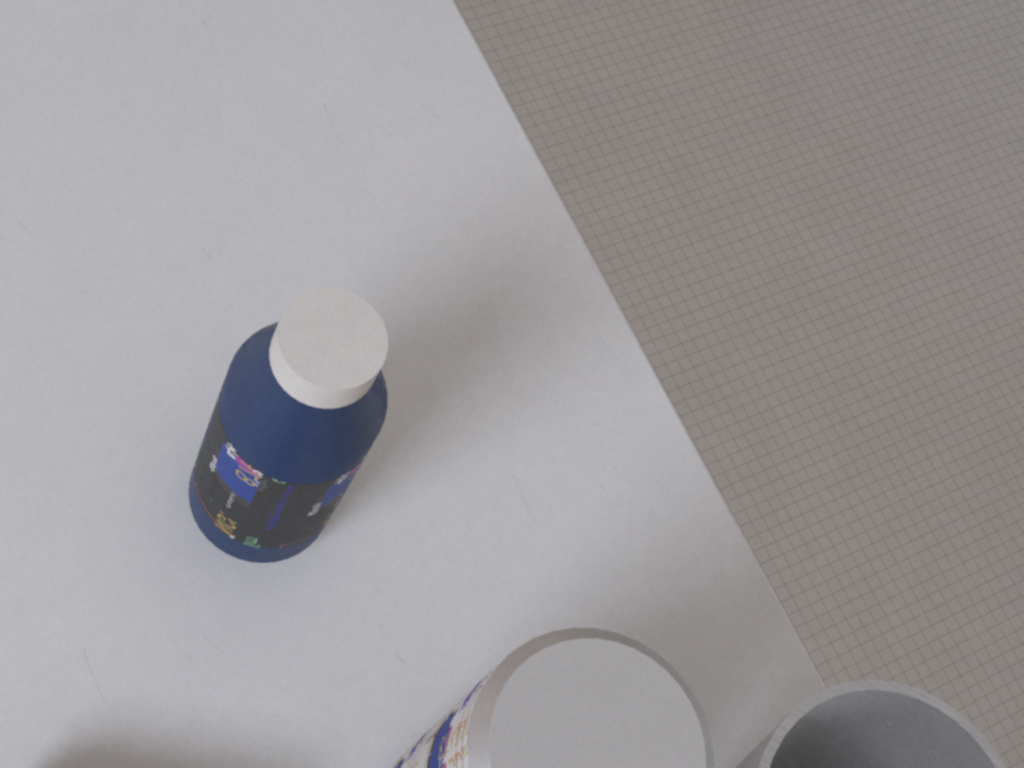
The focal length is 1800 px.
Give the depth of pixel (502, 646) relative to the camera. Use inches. 23 in
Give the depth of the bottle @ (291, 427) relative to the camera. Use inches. 19 in
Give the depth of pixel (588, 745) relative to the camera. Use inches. 18 in
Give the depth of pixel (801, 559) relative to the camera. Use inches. 61 in
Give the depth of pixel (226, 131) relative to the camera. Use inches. 25 in
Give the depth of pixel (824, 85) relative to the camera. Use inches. 70 in
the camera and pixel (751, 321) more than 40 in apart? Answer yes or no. yes
